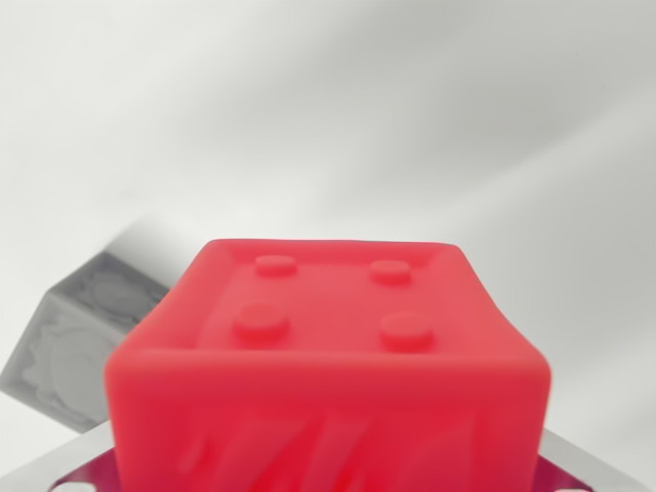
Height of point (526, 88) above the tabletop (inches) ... 0.0
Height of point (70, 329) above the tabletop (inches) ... 2.0
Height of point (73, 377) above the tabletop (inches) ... 2.0
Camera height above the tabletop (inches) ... 9.8
